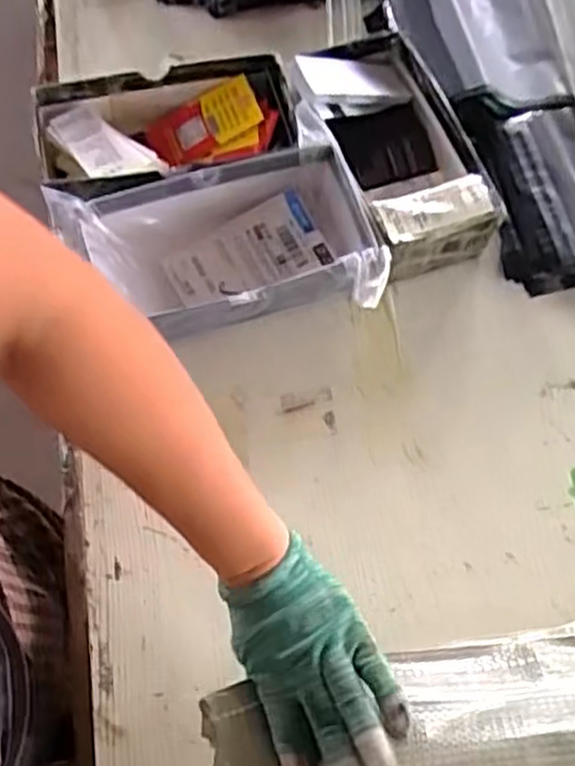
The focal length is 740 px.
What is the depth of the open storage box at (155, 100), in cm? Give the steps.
Edge pixels: (34, 136), (287, 100)
True size ≈ 22.5 cm
Size in pixels = √((287 - 34)² + (136 - 100)²) = 256 px
Distance = focal length × true size / size in pixels = 740 × 22.5 / 256 = 65.0 cm
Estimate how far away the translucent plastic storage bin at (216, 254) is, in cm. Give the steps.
Edge pixels: (70, 247), (363, 206)
True size ≈ 24.8 cm
Size in pixels = √((363 - 70)² + (247 - 206)²) = 296 px
Distance = focal length × true size / size in pixels = 740 × 24.8 / 296 = 62.0 cm
